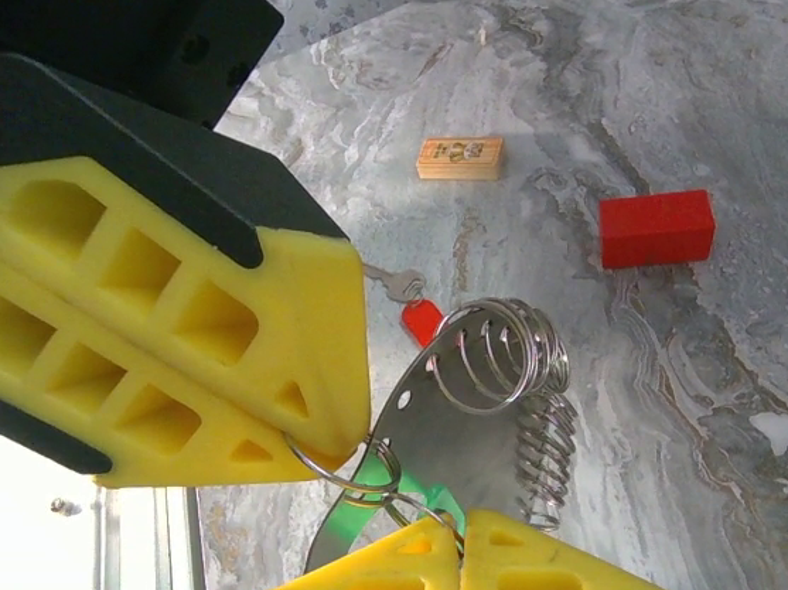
Q: Which side of the wooden block at x=460, y=157 would I tap, right or left as seen in the image, to move it closer to the red block at x=654, y=229?
A: Left
Q: With columns numbered from the left edge, is the column shift that would bring the red block at x=654, y=229 to the centre positive or negative?
A: Negative
